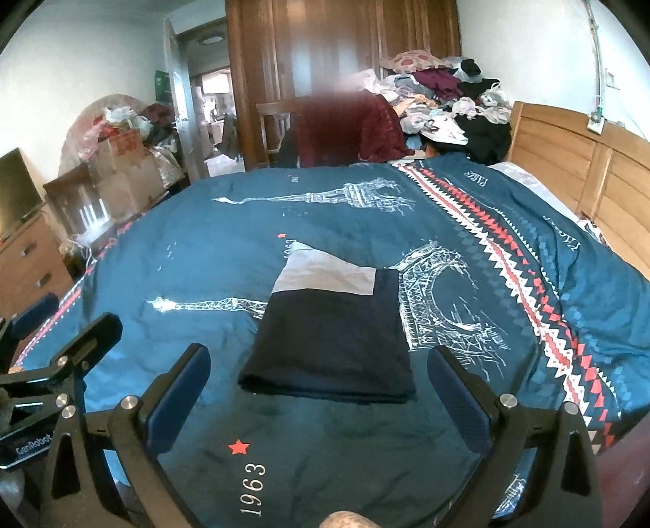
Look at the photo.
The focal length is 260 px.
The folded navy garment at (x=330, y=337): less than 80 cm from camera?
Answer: yes
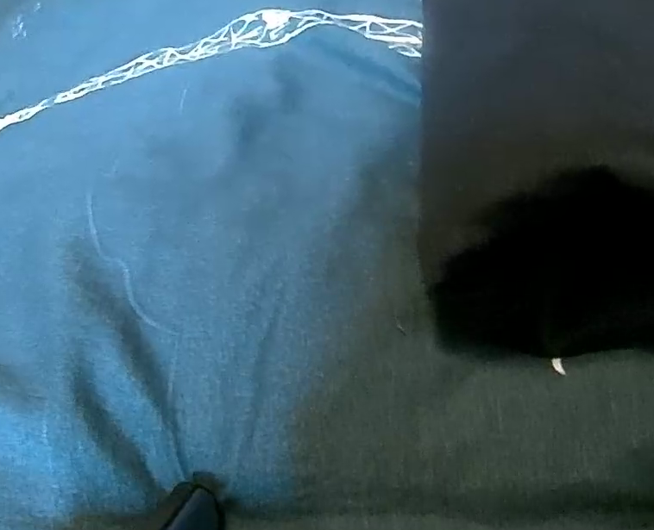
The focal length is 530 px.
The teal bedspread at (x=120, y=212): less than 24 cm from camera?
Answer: yes
